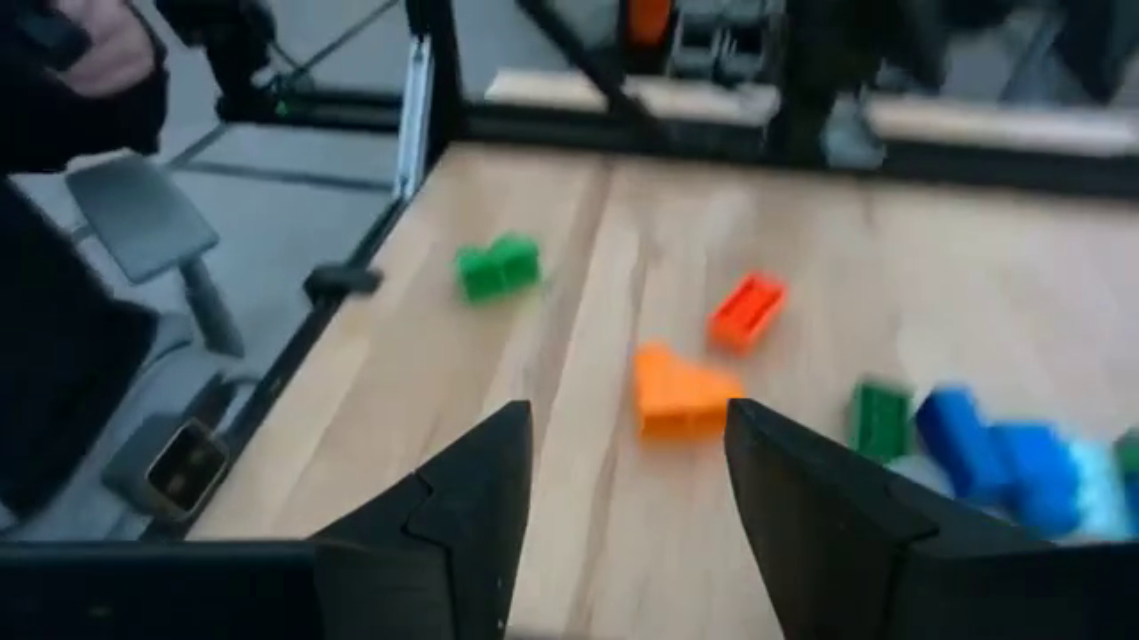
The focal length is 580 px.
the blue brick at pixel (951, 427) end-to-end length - 68 mm.
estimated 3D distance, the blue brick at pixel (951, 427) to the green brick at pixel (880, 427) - 39 mm.
